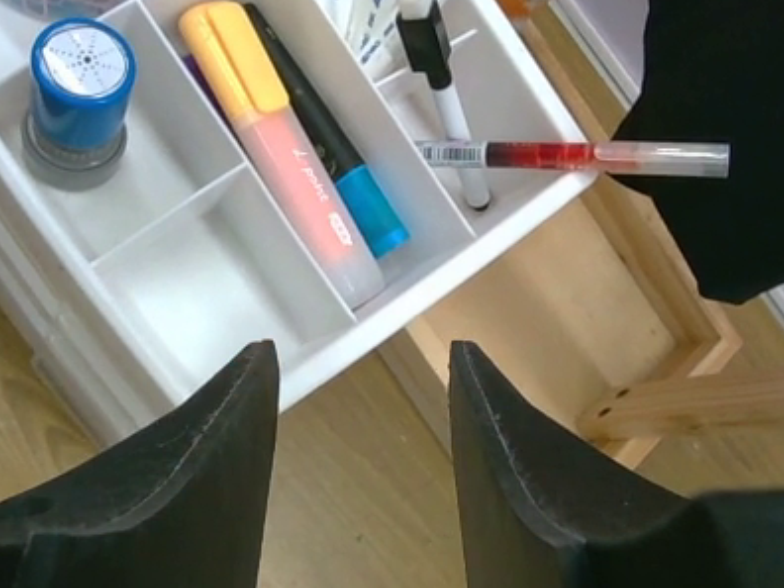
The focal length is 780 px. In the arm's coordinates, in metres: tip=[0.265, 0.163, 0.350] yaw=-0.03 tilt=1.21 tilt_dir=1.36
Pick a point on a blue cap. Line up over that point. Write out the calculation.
Blue cap: at (373, 212)
Going straight down, the gripper lands at: (129, 450)
Offset right in the image ≈ 0.050 m
Offset up in the image ≈ 0.073 m
Image right, in the arm's axes = (cos(yaw), sin(yaw)) = (cos(-0.03), sin(-0.03)) = (1.000, -0.030)
Image up, in the arm's axes = (-sin(yaw), cos(yaw)) = (0.030, 1.000)
Move = offset right × image right + offset up × image up = 0.050 × (1.000, -0.030) + 0.073 × (0.030, 1.000) = (0.052, 0.071) m
Goal = tip + move = (0.265, 0.163) + (0.052, 0.071) = (0.317, 0.234) m
Length of the move = √(0.052² + 0.071²) = 0.088 m
Lined up before moving (within 0.02 m)? 0.088 ≥ 0.02, so no
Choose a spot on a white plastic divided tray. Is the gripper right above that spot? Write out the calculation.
White plastic divided tray: at (135, 282)
Going straight down, the gripper lands at: (129, 450)
Offset right in the image ≈ -0.028 m
Offset up in the image ≈ 0.043 m
Image right, in the arm's axes = (cos(yaw), sin(yaw)) = (cos(-0.03), sin(-0.03)) = (1.000, -0.030)
Image up, in the arm's axes = (-sin(yaw), cos(yaw)) = (0.030, 1.000)
Move = offset right × image right + offset up × image up = -0.028 × (1.000, -0.030) + 0.043 × (0.030, 1.000) = (-0.027, 0.044) m
Goal = tip + move = (0.265, 0.163) + (-0.027, 0.044) = (0.238, 0.207) m
Length of the move = √((-0.027)² + 0.044²) = 0.052 m
Lined up (within 0.02 m)? 0.052 ≥ 0.02, so no
